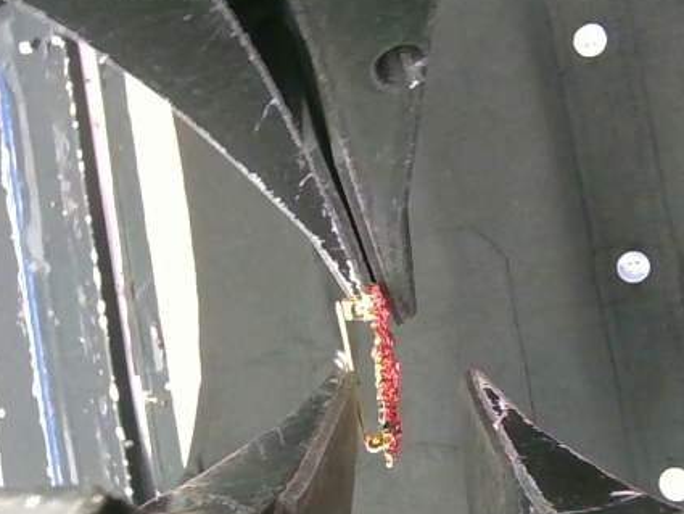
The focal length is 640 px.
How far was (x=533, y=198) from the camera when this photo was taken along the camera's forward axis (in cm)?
24.9

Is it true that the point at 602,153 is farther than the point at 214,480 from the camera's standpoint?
Yes

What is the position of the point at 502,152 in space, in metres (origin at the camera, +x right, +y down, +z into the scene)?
(0.066, -0.043, 0.256)

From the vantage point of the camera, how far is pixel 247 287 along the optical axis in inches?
12.71

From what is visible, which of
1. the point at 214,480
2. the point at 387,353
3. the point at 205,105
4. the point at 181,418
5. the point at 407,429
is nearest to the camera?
the point at 214,480

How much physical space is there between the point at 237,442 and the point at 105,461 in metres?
0.110

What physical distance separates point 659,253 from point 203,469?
0.237m

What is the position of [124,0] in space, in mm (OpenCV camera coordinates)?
(-25, -30, 79)

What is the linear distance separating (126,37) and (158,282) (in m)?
0.289

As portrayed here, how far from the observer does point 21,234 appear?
0.421 m

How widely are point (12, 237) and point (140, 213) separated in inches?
4.32

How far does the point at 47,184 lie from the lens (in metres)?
0.410

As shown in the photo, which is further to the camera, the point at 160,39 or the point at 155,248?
the point at 155,248

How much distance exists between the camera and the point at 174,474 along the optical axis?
356mm

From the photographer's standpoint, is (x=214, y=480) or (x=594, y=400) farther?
(x=594, y=400)

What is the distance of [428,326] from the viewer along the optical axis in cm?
26.9

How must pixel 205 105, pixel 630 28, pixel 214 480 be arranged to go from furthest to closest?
pixel 630 28 → pixel 205 105 → pixel 214 480

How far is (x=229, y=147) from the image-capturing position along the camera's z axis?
113 millimetres

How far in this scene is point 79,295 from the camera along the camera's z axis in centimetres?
39.4

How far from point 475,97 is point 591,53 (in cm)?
4.8

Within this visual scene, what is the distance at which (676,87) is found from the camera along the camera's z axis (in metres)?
0.221

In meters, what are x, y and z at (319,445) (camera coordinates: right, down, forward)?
(-0.003, 0.029, 0.095)

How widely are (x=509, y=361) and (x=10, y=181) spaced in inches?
13.37
